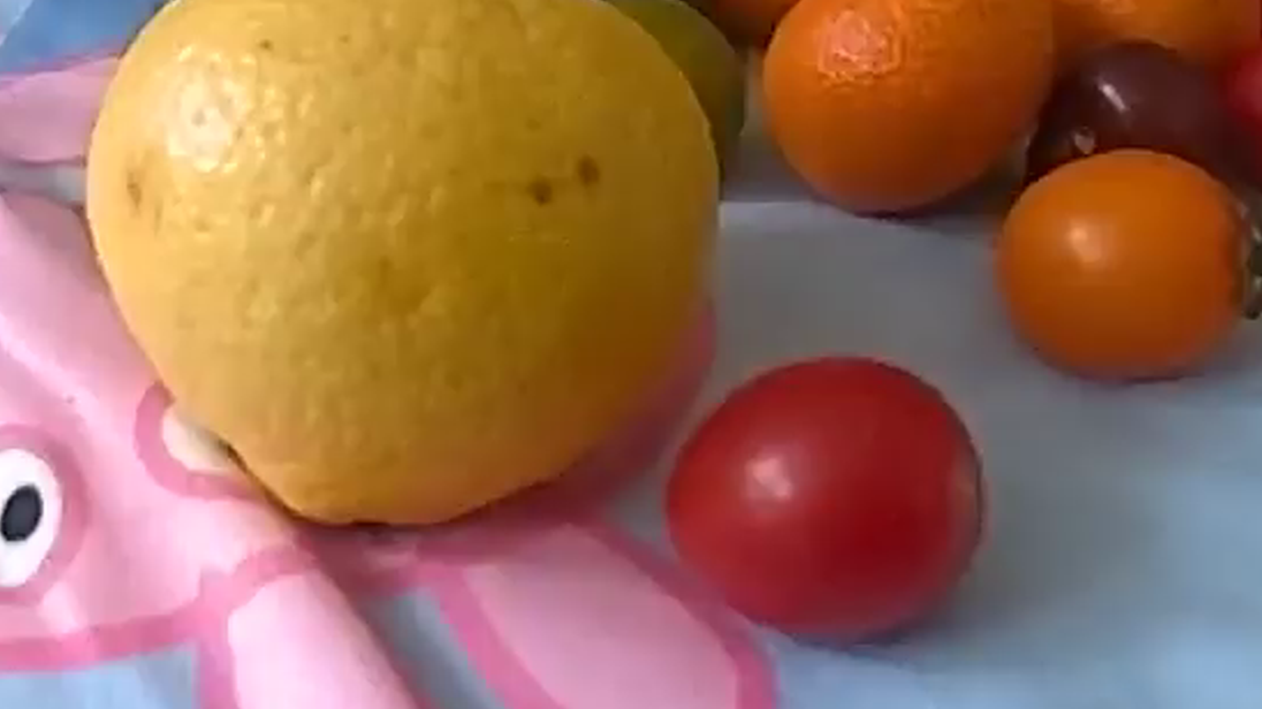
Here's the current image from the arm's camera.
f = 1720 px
With y measured upward from the image's bottom edge, is the y of the big yellow citrus fruit at pixel (404, 231) greater than the y of the red tomato at pixel (825, 496)?
yes
If the photo is rotated 90 degrees clockwise, which ends up farther right: the big yellow citrus fruit at pixel (404, 231) or the red tomato at pixel (825, 496)?
the big yellow citrus fruit
